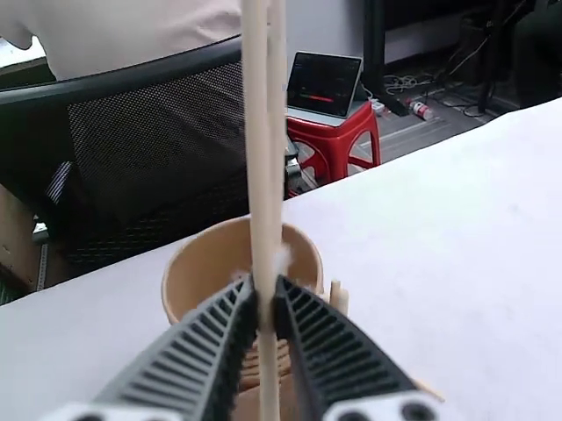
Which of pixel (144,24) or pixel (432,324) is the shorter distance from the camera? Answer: Pixel (432,324)
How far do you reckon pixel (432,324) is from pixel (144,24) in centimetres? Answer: 53.9 cm
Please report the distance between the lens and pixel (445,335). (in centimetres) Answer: 33.8 cm
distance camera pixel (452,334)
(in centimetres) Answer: 33.8 cm
